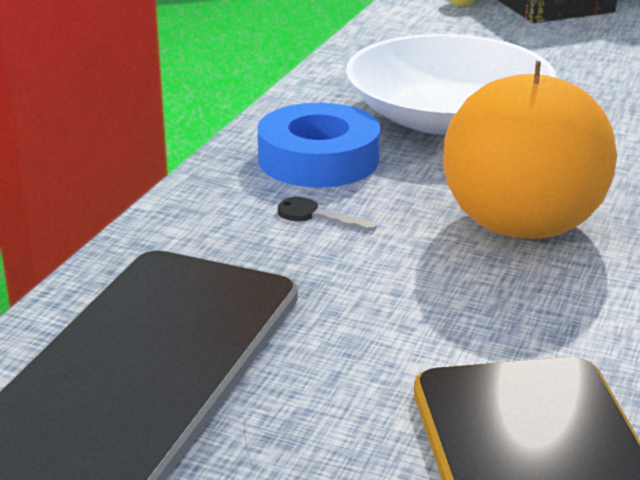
Question: Next, the distance between the key seen at (311, 210) and the bowl seen at (433, 75). In inches, please.
Answer: 6.9 in

Question: which one is more distant the key seen at (311, 210) or the bowl seen at (433, 75)
Answer: The bowl

Question: Estimate depth: the surface at (474, 132). In inches, please.
Answer: 20.6 in

Question: Does the surface at (541, 94) sit beyond the 8.5 in mark from the camera?
Answer: Yes

Question: From where this photo was taken, how far away is the surface at (142, 95)? In inches, please.
Answer: 83.9 in

Question: distance camera the surface at (472, 117)
In inches, please.
Answer: 20.8 in

Question: Which of the surface at (182, 418) or the surface at (438, 150) is the shorter distance from the camera?
Answer: The surface at (182, 418)

Question: Is the surface at (624, 455) in excess of 40 in from the lens?
Answer: No

